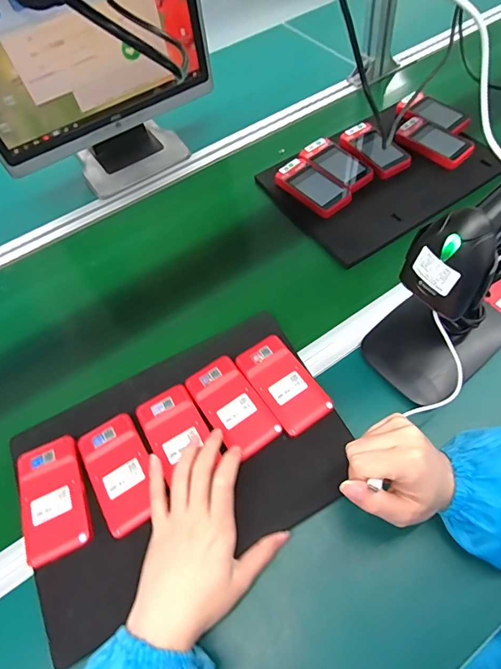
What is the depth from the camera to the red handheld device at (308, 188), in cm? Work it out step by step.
Edges: (284, 165), (342, 208)
True span parallel to the image plane ≈ 11.7 cm
Span in the image = √((342 - 284)² + (208 - 165)²) = 72 px
Focal length ≈ 420 px
Depth = focal length × true span / span in the image = 420 × 11.7 / 72 = 68.2 cm
